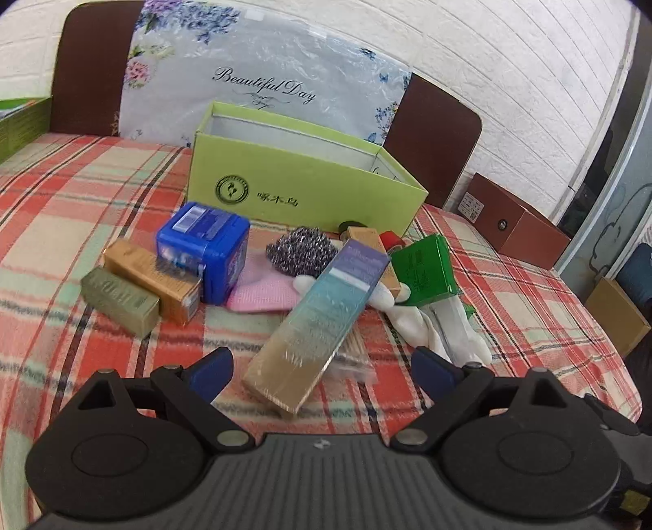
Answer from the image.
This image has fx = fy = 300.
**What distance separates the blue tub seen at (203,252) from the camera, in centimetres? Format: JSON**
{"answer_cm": 18.9}

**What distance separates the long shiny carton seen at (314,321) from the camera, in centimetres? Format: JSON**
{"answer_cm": 19.2}

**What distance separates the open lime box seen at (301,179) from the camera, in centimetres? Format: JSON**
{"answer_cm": 30.5}

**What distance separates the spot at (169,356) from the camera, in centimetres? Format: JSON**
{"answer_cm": 17.3}

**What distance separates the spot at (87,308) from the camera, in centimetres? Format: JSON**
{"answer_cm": 16.9}

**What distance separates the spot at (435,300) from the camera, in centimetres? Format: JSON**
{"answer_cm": 26.3}

